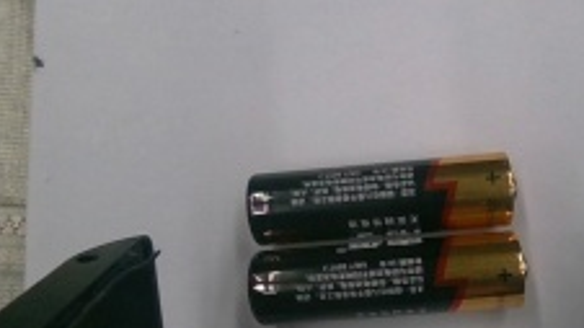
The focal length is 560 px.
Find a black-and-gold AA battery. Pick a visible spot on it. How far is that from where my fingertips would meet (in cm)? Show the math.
Where the fingertips would meet: at (413, 255), depth ~ 11.2 cm
Black-and-gold AA battery: at (440, 194), depth ~ 10.1 cm
Forward = object depth - fingertip depth = 10.1 - 11.2 = -1.1 cm
Right of the fingertips ~ 0.4 cm
Down from the fingertips ~ -1.1 cm
Straight-line distance = sqrt(forward**2 + right**2 + down**2) = sqrt((-1.1)**2 + 0.4**2 + (-1.1)**2) = 1.6 cm
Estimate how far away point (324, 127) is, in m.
0.12
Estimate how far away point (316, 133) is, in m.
0.12
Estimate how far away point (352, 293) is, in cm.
10.0
